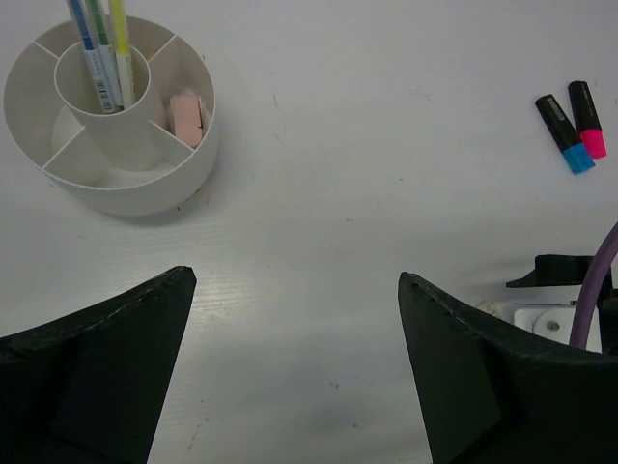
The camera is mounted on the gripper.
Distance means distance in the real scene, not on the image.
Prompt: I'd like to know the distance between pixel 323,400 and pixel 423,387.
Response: Roughly 253 millimetres.

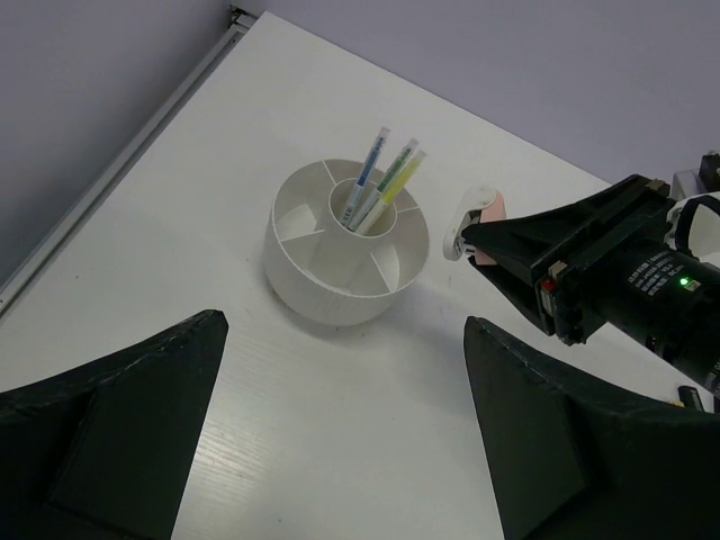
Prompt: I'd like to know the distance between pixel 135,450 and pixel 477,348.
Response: Roughly 93 millimetres.

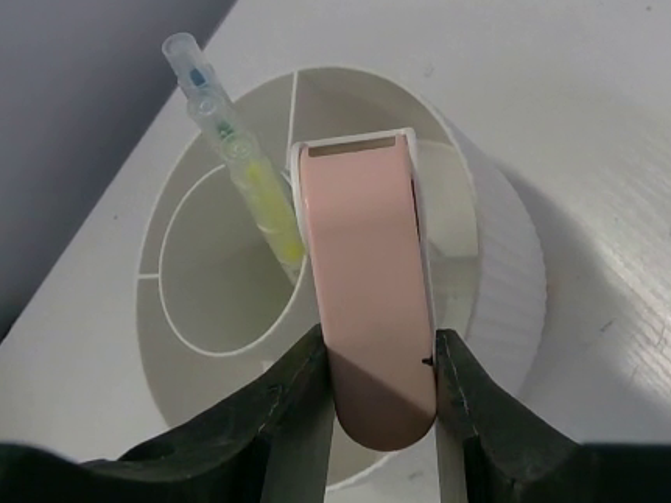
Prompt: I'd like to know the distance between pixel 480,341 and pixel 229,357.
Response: Roughly 73 millimetres.

